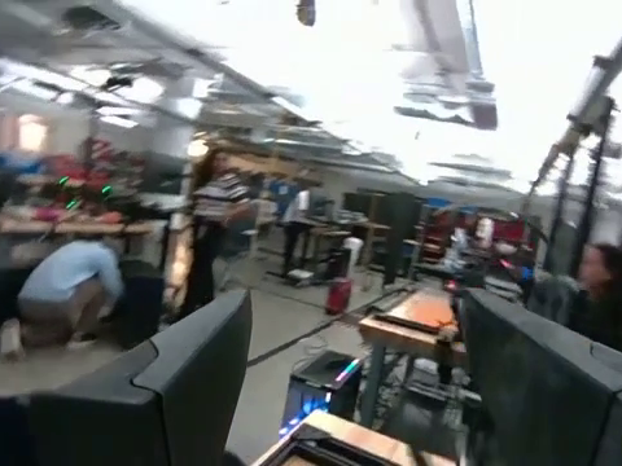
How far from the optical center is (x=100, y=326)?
303.7 centimetres

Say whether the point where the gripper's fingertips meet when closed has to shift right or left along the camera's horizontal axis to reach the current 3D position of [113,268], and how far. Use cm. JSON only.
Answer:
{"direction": "left", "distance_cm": 137.2}

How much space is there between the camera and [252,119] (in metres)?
5.78

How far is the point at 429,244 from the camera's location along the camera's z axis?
10.556 feet

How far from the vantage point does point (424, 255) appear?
126.51 inches

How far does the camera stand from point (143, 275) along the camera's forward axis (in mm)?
3047

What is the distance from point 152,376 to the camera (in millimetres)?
62

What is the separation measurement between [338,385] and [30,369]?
1956 mm

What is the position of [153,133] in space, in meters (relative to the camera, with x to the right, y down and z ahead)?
(-1.824, -1.151, 4.924)

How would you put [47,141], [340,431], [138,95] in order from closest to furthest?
[340,431]
[47,141]
[138,95]

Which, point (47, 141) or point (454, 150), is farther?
point (454, 150)

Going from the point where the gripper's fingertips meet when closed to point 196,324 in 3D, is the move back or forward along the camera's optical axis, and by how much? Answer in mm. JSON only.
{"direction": "back", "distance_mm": 27}

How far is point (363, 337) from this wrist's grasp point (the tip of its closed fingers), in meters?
1.71

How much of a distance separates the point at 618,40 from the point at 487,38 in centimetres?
143.5

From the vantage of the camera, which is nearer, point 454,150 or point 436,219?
point 436,219

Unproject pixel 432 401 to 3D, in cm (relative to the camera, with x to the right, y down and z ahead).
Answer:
(75.1, 104.7, 255.9)

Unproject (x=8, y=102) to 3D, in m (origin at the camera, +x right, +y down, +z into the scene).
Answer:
(-2.927, -1.261, 4.119)

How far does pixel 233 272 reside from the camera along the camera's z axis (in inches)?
226.20

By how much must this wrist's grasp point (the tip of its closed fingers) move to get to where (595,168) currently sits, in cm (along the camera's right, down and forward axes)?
(104.8, -25.9, 141.5)

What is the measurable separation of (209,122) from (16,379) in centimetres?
407.4

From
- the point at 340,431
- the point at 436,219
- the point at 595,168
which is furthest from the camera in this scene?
the point at 436,219

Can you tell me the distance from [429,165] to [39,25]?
15.088 ft

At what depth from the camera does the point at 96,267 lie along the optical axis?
283.4 cm

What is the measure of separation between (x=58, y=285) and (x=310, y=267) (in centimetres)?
374.1

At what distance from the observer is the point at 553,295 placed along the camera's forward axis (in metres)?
0.60

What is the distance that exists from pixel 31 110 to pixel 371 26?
3424 mm

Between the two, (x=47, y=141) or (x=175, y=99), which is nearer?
(x=47, y=141)
